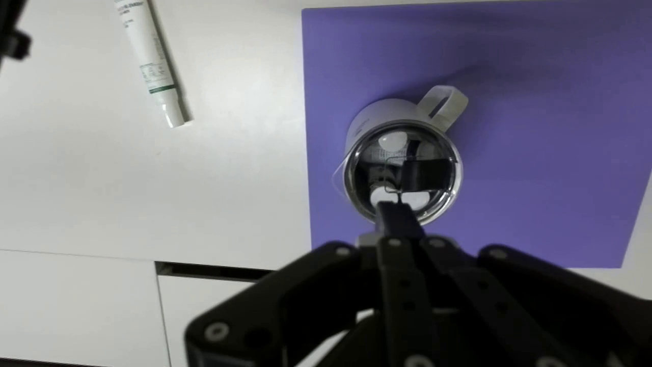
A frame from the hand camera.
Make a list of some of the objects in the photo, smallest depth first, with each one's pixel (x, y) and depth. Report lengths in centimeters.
- white tube: [136, 16]; 32.2 cm
- white mug: [441, 107]; 32.9 cm
- purple mat: [553, 139]; 35.0 cm

